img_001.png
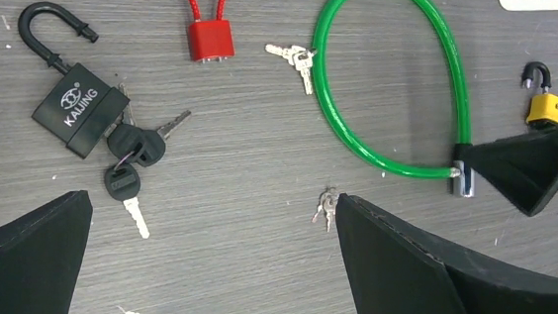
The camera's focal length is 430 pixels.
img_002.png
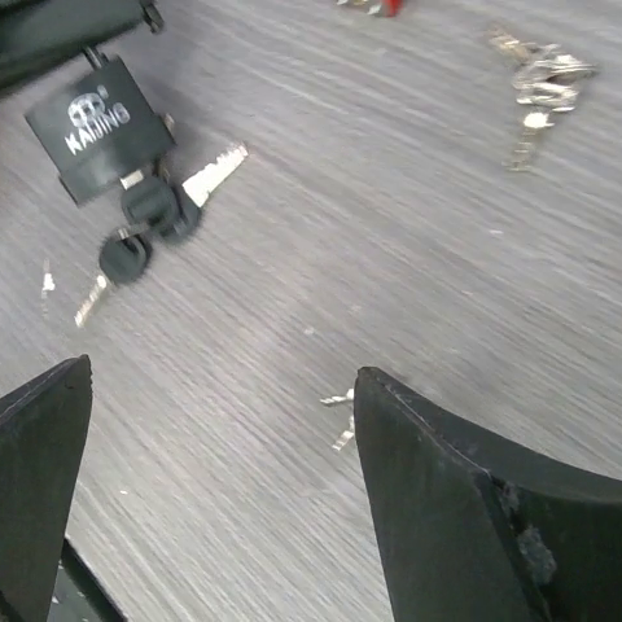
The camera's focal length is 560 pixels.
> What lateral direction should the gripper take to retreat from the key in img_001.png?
Right.
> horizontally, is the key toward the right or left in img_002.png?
Right.
